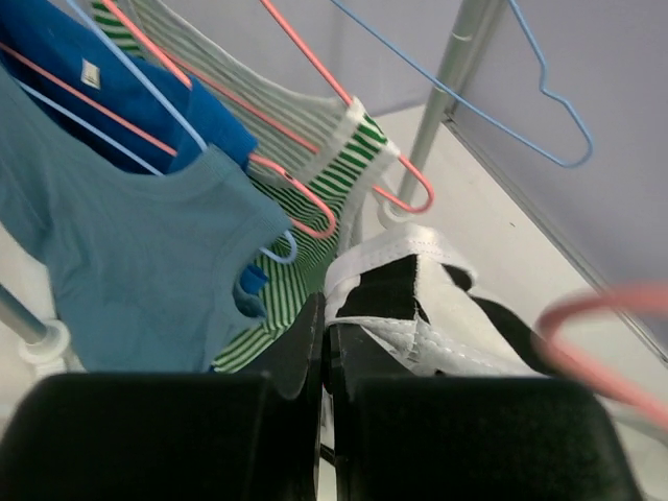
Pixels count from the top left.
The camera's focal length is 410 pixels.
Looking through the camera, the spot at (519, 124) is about 76.3 centimetres away.
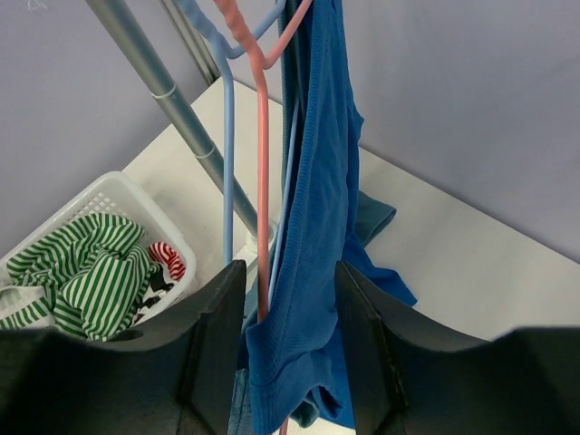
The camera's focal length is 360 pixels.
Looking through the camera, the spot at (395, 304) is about 9.5 centimetres away.
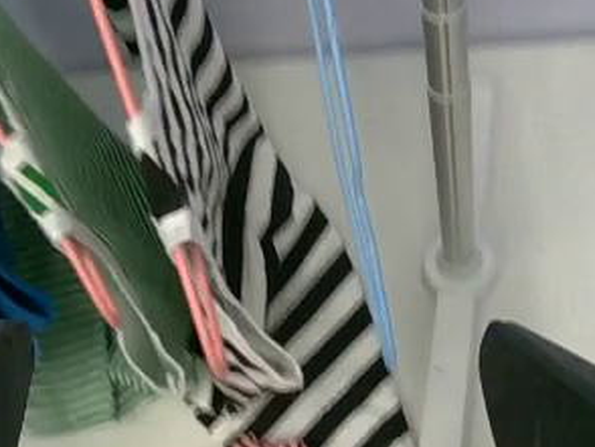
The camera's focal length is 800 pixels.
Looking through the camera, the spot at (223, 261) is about 58.2 centimetres away.
